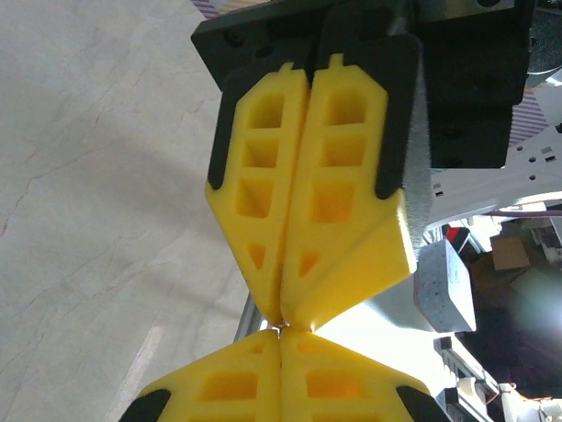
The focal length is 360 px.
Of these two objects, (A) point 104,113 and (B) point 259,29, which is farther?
(A) point 104,113

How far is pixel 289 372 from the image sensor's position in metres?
0.07

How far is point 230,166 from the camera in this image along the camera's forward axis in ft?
0.31

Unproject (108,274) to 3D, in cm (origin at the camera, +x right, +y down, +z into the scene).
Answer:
(-15.2, 5.6, 31.6)

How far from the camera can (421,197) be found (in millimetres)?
93

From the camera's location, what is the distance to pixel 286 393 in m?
0.06

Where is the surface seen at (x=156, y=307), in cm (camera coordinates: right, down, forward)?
(-11.7, 9.1, 33.8)

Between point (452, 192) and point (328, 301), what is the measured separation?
1.182 ft

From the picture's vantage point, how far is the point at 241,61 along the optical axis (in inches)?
4.79

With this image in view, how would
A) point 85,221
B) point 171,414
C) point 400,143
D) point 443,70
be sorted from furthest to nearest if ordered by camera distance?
1. point 85,221
2. point 443,70
3. point 400,143
4. point 171,414

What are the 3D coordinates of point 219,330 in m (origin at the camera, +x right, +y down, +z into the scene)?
(-0.066, 0.127, 0.381)

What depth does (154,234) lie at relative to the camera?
0.36 metres

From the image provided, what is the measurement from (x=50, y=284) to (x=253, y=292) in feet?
0.87

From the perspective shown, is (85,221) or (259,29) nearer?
(259,29)

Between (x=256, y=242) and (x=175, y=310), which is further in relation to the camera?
(x=175, y=310)

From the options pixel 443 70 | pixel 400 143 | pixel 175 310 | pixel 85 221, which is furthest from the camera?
pixel 175 310

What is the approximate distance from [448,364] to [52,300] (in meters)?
0.78

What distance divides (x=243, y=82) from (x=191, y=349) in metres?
0.31

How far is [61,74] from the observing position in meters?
0.35

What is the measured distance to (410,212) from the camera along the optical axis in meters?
0.08

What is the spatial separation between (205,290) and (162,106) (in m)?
0.23

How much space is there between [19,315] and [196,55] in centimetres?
40.2

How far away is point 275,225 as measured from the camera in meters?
0.09
